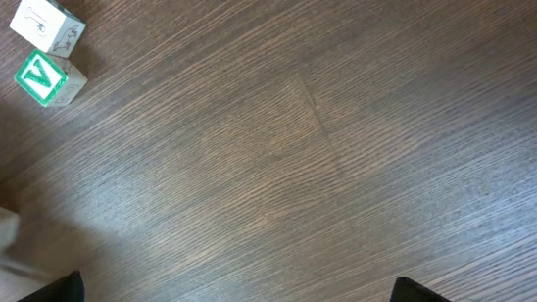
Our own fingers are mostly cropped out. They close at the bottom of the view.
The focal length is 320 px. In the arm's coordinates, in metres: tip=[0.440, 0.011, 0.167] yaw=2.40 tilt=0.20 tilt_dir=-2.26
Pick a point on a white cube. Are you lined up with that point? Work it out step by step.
White cube: at (45, 23)
Going straight down, the gripper lands at: (240, 170)
Offset right in the image: about -0.133 m
Offset up in the image: about 0.108 m
Image right, in the arm's axes = (cos(yaw), sin(yaw)) = (cos(2.40), sin(2.40)) = (-0.737, 0.675)
Image up, in the arm's axes = (-sin(yaw), cos(yaw)) = (-0.675, -0.737)
Move = offset right * image right + offset up * image up = -0.133 * (-0.737, 0.675) + 0.108 * (-0.675, -0.737) = (0.025, -0.169) m
Goal = tip + move = (0.440, 0.011) + (0.025, -0.169) = (0.465, -0.158) m
Distance to move = sqrt(0.025^2 + (-0.169)^2) = 0.171 m
Lined up (within 0.02 m)? 0.171 >= 0.02, so no
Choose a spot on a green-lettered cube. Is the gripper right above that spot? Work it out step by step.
Green-lettered cube: at (49, 77)
Going straight down, the gripper lands at: (240, 170)
Offset right in the image: about -0.134 m
Offset up in the image: about 0.072 m
Image right, in the arm's axes = (cos(yaw), sin(yaw)) = (cos(2.40), sin(2.40)) = (-0.737, 0.675)
Image up, in the arm's axes = (-sin(yaw), cos(yaw)) = (-0.675, -0.737)
Move = offset right * image right + offset up * image up = -0.134 * (-0.737, 0.675) + 0.072 * (-0.675, -0.737) = (0.050, -0.144) m
Goal = tip + move = (0.440, 0.011) + (0.050, -0.144) = (0.490, -0.133) m
Distance to move = sqrt(0.050^2 + (-0.144)^2) = 0.152 m
Lined up (within 0.02 m)? 0.152 >= 0.02, so no
